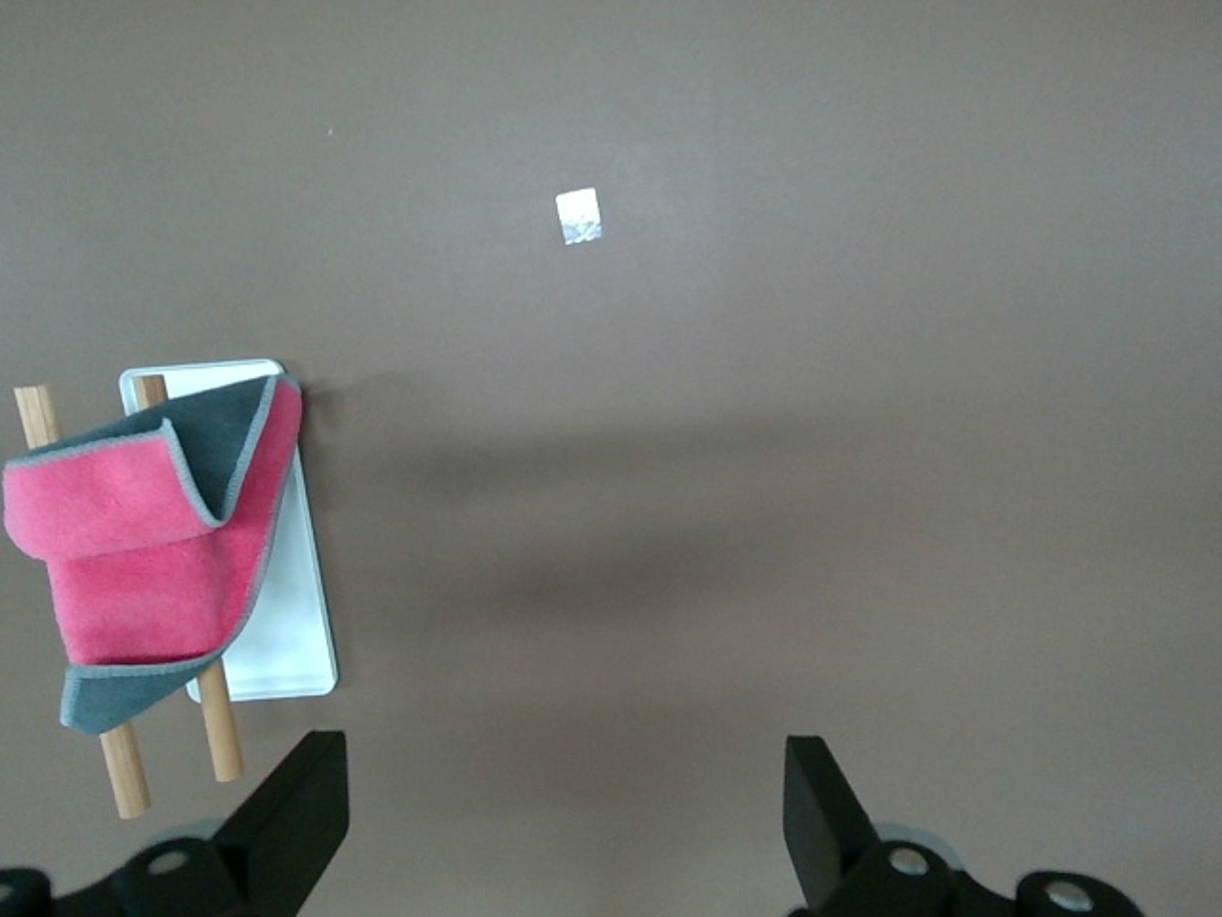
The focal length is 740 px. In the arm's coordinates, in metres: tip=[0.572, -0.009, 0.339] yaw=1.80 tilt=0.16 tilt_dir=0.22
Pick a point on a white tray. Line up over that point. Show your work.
White tray: pixel (281, 658)
Spot straight below the gripper: (601, 432)
Error right in the image ≈ -0.235 m
Error up in the image ≈ -0.158 m
Image right, in the arm's axes = (cos(yaw), sin(yaw)) = (cos(1.80), sin(1.80)) = (-0.227, 0.974)
Image up, in the arm's axes = (-sin(yaw), cos(yaw)) = (-0.974, -0.227)
Move = error right · image right + error up · image up = -0.235 · (-0.227, 0.974) + (-0.158) · (-0.974, -0.227) = (0.207, -0.193) m
New position = tip + move = (0.572, -0.009) + (0.207, -0.193) = (0.779, -0.202) m
Length of the move = √(0.207² + (-0.193)²) = 0.283 m
Lined up before moving (within 0.02 m)? 0.283 ≥ 0.02, so no
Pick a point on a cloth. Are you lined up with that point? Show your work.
Cloth: pixel (146, 511)
Spot straight below the gripper: (601, 432)
Error right in the image ≈ -0.227 m
Error up in the image ≈ -0.006 m
Image right, in the arm's axes = (cos(yaw), sin(yaw)) = (cos(1.80), sin(1.80)) = (-0.227, 0.974)
Image up, in the arm's axes = (-sin(yaw), cos(yaw)) = (-0.974, -0.227)
Move = error right · image right + error up · image up = -0.227 · (-0.227, 0.974) + (-0.006) · (-0.974, -0.227) = (0.057, -0.220) m
New position = tip + move = (0.572, -0.009) + (0.057, -0.220) = (0.629, -0.229) m
Length of the move = √(0.057² + (-0.220)²) = 0.227 m
Lined up (within 0.02 m)? 0.227 ≥ 0.02, so no
